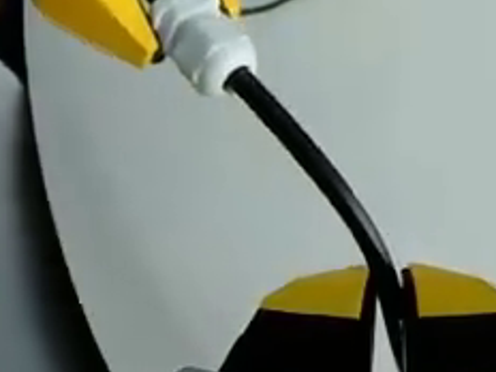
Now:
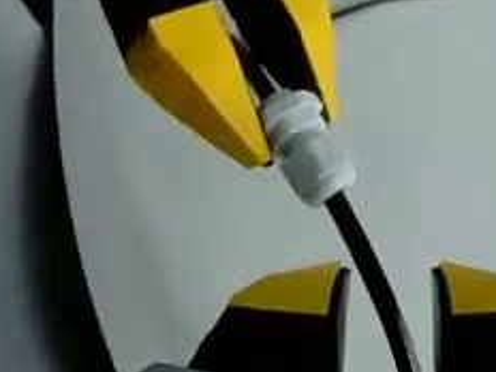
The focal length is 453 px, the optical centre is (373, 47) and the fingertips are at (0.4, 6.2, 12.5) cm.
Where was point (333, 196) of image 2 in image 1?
[232, 74]
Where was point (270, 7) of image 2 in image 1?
out of view
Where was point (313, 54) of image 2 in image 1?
out of view
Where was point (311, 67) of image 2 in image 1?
out of view
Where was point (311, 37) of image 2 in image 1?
out of view
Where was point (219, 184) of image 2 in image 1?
[202, 180]
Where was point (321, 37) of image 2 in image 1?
out of view
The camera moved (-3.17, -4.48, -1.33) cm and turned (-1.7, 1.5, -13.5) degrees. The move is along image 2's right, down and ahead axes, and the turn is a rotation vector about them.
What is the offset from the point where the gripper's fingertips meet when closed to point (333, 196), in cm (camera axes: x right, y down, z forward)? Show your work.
Same point in image 1: (232, 74)
Lens distortion: small
Corrected for the turn = (232, 74) rotated by (1.7, -1.5, 13.5) degrees = (218, 26)
Shift in y = 26 - 196 = -170 px
Pixels from centre = 26 - 47 = -21 px
Depth = (focal length * move down - pixels from centre * move ahead) / shift = (453 * (-4.48) - (-21) * (-1.33)) / (-170) = (-2029.44 - 27.93) / (-170) = -2057.37 / (-170) = 12.1 cm
Right of the camera = (x - centre x) * depth / focal length = (333 - 373) * 12.1 / 453 = -1.1 cm
Down from the camera = (y - centre y) * depth / focal length = (196 - 47) * 12.1 / 453 = 4.0 cm
From the fingertips = (right, down, depth) - fingertips = (-1.1, 4.0, 12.1) - (0.4, 6.2, 12.5) = (-1.5, -2.2, -0.4) cm
Between the fingers? no
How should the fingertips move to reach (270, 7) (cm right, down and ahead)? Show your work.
Same point in image 1: out of view, so can't triangulate
Depth ≈ 13.4 cm
Right of the camera = (x - centre x) * depth / focal length = (270 - 373) * 13.4 / 453 = -3.0 cm
Down from the camera = (y - centre y) * depth / focal length = (7 - 47) * 13.4 / 453 = -1.2 cm
From the fingertips = (right, down, depth) - fingertips = (-3.0, -1.2, 13.4) - (0.4, 6.2, 12.5) = (-3.4, -7.4, 0.9) cm
Between the fingers? no
